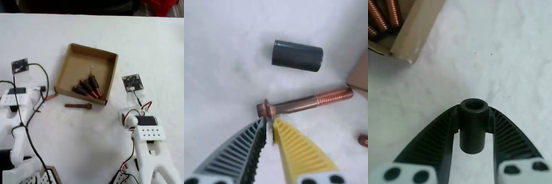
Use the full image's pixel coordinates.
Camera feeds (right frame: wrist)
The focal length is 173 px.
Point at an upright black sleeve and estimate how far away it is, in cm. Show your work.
Position in the image: (473, 131)
Opposite edges: (475, 98), (475, 153)
Apparent span = 153 - 98 = 55 px
True span ≈ 4.2 cm
Distance from the camera = focal length * true span / apparent span = 173 * 4.2 / 55 = 13.2 cm
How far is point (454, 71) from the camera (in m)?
0.15
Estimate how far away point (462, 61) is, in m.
0.16
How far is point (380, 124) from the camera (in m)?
0.15
